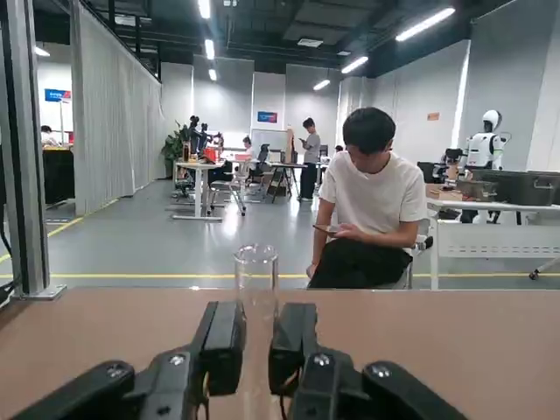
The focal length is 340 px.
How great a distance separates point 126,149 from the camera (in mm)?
5457

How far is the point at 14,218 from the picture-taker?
543 mm

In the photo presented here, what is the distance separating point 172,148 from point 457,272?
577.7cm

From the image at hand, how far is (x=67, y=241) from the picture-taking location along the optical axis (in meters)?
3.219

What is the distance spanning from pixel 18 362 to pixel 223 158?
4912 mm

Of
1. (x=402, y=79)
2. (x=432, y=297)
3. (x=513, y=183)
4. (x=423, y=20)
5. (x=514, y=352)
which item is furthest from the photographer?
(x=402, y=79)

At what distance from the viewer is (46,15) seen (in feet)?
19.642

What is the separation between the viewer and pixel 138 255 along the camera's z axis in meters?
3.002

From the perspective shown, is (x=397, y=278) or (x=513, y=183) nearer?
(x=397, y=278)

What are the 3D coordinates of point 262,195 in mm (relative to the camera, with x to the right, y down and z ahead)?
(-402, -353, 6624)

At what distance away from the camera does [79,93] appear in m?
4.078

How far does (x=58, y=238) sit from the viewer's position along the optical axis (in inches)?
130.64

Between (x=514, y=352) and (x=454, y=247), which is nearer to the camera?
(x=514, y=352)

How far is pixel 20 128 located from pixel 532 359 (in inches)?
32.83

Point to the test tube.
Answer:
(255, 290)

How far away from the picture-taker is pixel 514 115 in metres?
4.414

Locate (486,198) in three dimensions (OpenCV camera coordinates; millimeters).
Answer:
(1420, -108, 2347)

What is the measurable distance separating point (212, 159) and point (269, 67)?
280.7 centimetres
